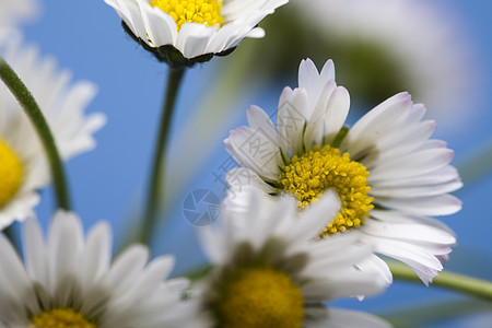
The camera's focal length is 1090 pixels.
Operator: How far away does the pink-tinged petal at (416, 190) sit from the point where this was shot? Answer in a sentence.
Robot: The range from the camera to the pink-tinged petal at (416, 190) is 9.4 cm.
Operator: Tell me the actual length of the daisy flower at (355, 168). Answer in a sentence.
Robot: The maximum extent of the daisy flower at (355, 168) is roughly 2.0 cm.
